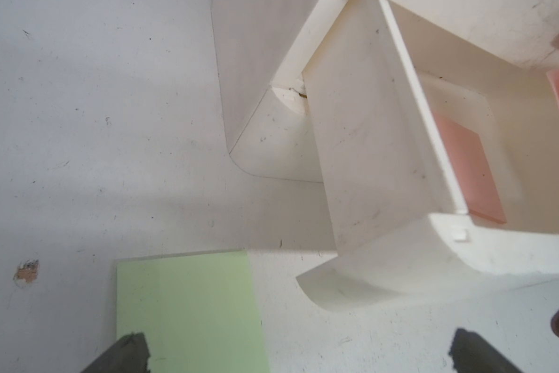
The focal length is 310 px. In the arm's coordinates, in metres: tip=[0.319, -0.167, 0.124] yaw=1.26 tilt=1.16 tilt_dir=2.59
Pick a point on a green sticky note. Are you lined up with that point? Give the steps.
Green sticky note: pixel (188, 328)
Spot straight below the gripper: (188, 366)
Error right in the picture ~ -0.004 m
Error up in the picture ~ 0.018 m
Picture right, in the arm's axes = (cos(yaw), sin(yaw)) = (cos(1.26), sin(1.26)) = (0.306, 0.952)
Picture up, in the arm's axes = (-sin(yaw), cos(yaw)) = (-0.952, 0.306)
Move = error right * picture right + error up * picture up = -0.004 * (0.306, 0.952) + 0.018 * (-0.952, 0.306) = (-0.018, 0.002) m
New position = tip + move = (0.319, -0.167) + (-0.018, 0.002) = (0.301, -0.165) m
Distance to move = sqrt((-0.018)**2 + 0.002**2) = 0.018 m
Lined up (within 0.02 m)? 0.018 < 0.02, so yes
